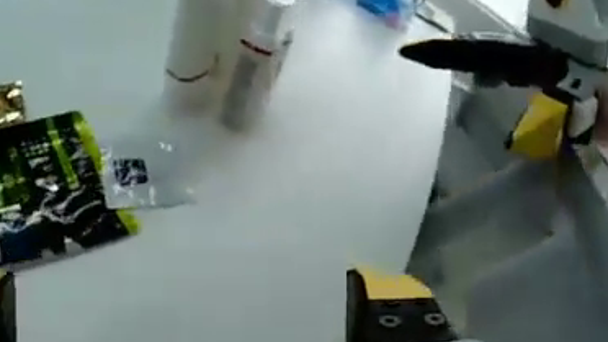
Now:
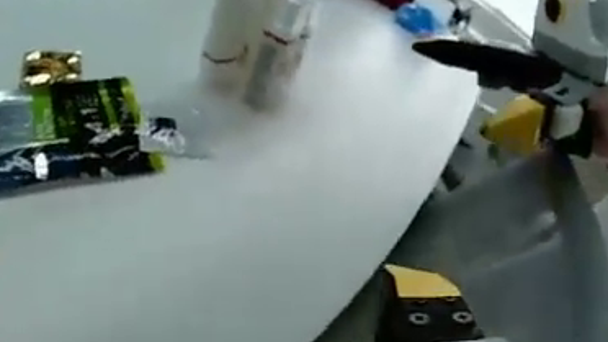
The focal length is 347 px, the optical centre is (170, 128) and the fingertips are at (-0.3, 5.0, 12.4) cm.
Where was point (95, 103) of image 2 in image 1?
[45, 150]
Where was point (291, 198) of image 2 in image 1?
[288, 239]
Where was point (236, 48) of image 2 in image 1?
[206, 61]
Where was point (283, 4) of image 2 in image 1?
[262, 6]
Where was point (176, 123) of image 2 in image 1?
[145, 164]
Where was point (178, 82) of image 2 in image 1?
[141, 108]
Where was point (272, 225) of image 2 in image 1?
[271, 277]
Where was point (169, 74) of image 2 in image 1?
[129, 100]
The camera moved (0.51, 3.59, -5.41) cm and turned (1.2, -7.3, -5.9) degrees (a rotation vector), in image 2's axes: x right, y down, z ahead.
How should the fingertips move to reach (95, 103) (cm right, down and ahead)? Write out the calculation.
Match in image 1: (45, 150)
Lens distortion: small
Corrected for the turn = (45, 150) rotated by (-1.2, 7.3, 5.9) degrees = (91, 146)
Shift in y = 146 - 103 = 43 px
Pixels from centre = 146 - 128 = 18 px
Depth = (focal length * move down - pixels from centre * move ahead) / shift = (347 * 3.59 - 18 * (-5.41)) / 43 = (1245.73 - (-97.38)) / 43 = 1343.11 / 43 = 31.2 cm
Right of the camera = (x - centre x) * depth / focal length = (95 - 170) * 31.2 / 347 = -6.7 cm
Down from the camera = (y - centre y) * depth / focal length = (103 - 128) * 31.2 / 347 = -2.2 cm
From the fingertips = (right, down, depth) - fingertips = (-6.7, -2.2, 31.2) - (-0.3, 5.0, 12.4) = (-6.4, -7.2, 18.8) cm
Is that point where the fingertips would close? no
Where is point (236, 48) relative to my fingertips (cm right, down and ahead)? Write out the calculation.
Match in image 1: (206, 61)
Lens distortion: too large to triangulate
Depth: about 33.6 cm
Right of the camera: about 6.6 cm
Down from the camera: about -8.0 cm
From the fingertips = (right, down, depth) - fingertips = (6.6, -8.0, 33.6) - (-0.3, 5.0, 12.4) = (6.9, -13.0, 21.2) cm
Is that point where the fingertips would close? no
